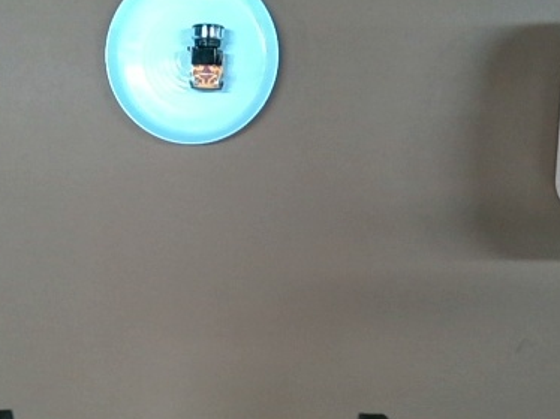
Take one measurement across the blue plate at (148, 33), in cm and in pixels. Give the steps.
True span ≈ 18.5 cm
Edge pixels: (105, 54), (277, 54)
Apparent span = 277 - 105 = 172 px
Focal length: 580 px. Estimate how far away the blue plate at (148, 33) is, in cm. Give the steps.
Depth = focal length × true span / apparent span = 580 × 18.5 / 172 = 62.4 cm
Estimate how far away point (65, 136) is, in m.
0.654
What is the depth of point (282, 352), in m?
0.685
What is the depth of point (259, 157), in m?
0.649
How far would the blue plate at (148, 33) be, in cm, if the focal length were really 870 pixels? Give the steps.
Depth = focal length × true span / apparent span = 870 × 18.5 / 172 = 93.6 cm
